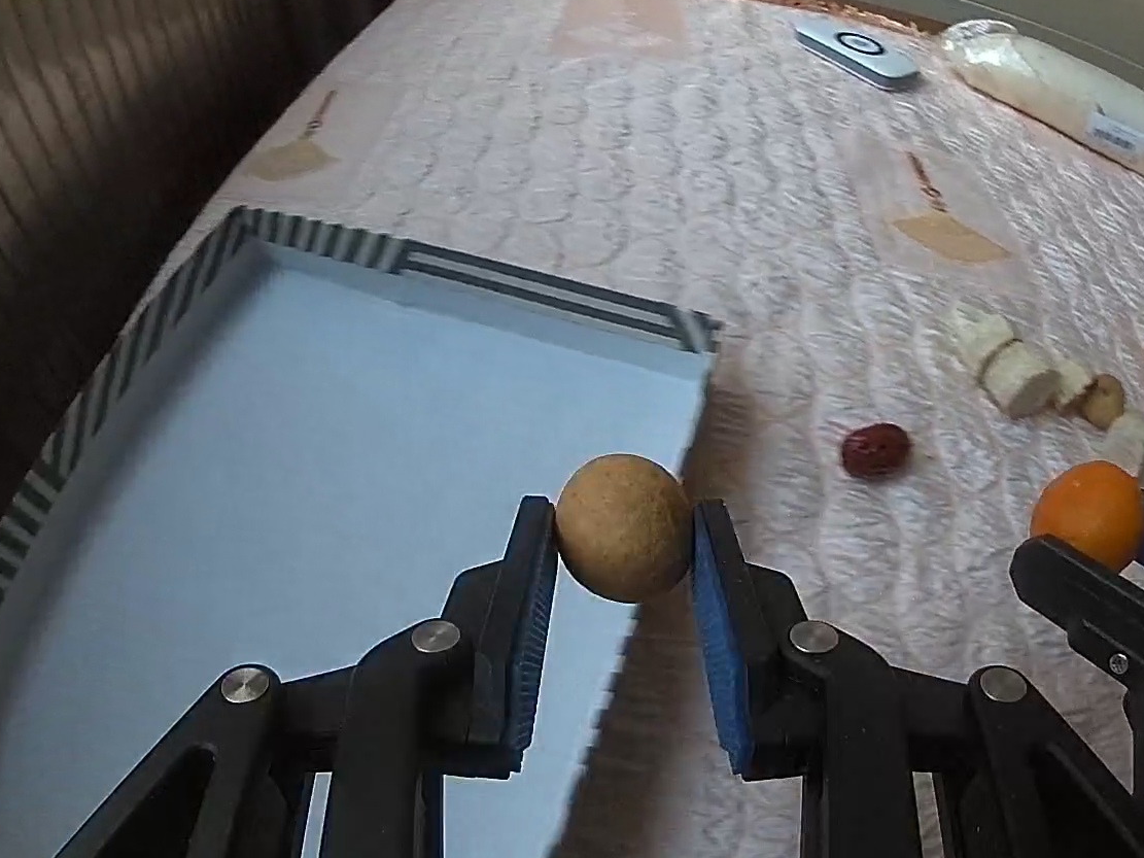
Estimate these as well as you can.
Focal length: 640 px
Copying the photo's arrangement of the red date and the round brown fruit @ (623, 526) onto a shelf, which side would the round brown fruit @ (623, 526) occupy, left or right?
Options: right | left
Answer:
left
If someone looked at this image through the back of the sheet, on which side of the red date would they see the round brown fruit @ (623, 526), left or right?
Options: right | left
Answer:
right
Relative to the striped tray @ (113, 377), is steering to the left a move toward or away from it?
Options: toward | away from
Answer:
toward
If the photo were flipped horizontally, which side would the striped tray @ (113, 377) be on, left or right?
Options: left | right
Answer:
right
